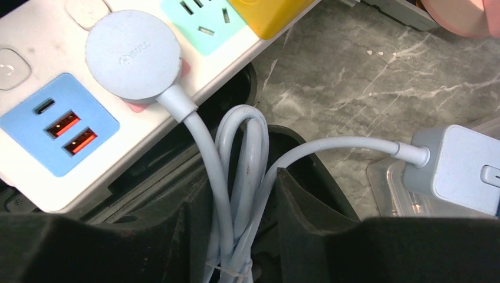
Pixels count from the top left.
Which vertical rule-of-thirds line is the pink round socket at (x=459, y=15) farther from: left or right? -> left
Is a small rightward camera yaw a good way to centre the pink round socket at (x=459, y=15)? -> yes
